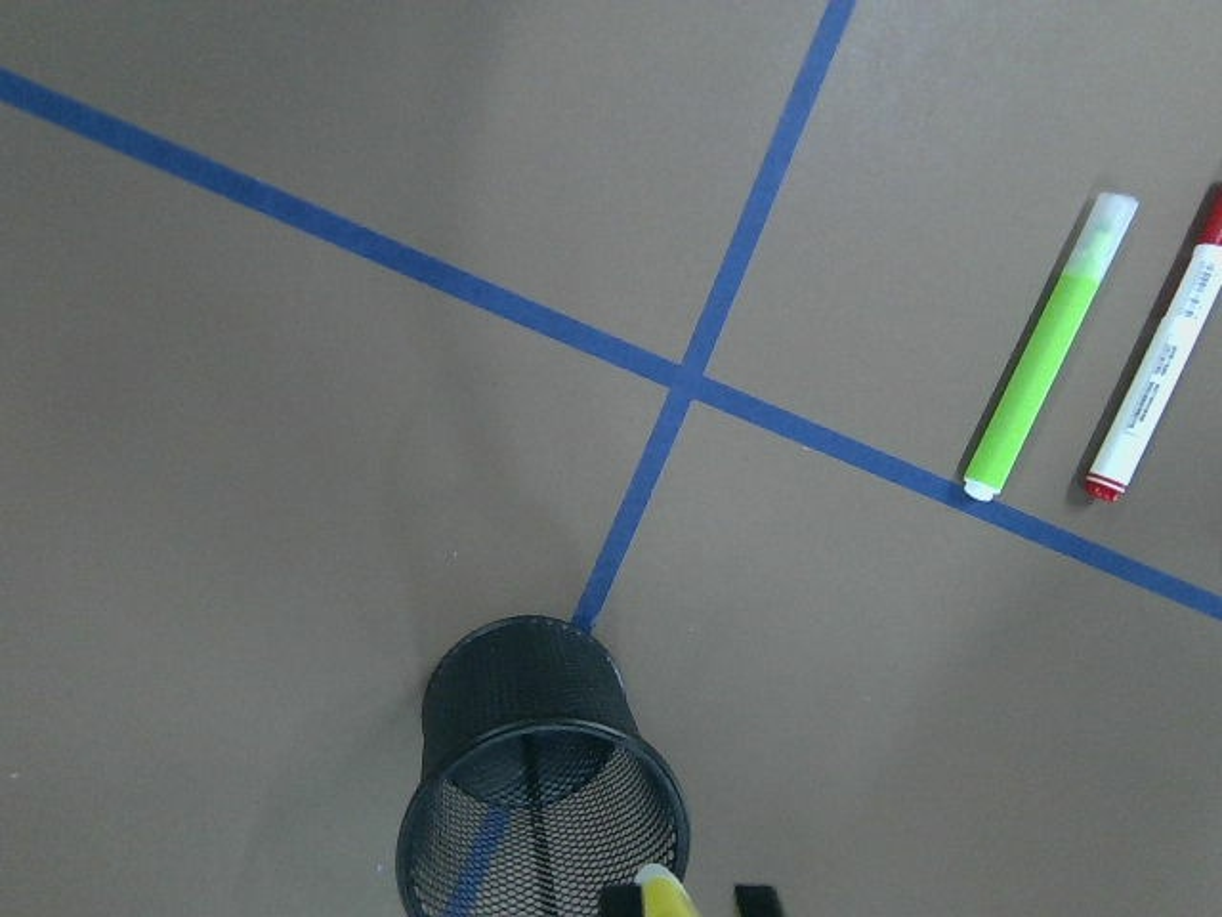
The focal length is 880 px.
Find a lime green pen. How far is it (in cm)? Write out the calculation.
Pixel: (1028, 386)
Opposite edges: (975, 497), (1120, 195)
Apparent size = √((1120 - 975)² + (497 - 195)²) = 335 px
True size ≈ 13.5 cm
Distance from the camera = focal length · true size / apparent size = 880 · 13.5 / 335 = 35.5 cm
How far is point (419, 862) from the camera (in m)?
0.28
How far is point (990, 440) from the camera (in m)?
0.37
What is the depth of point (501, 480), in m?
0.34
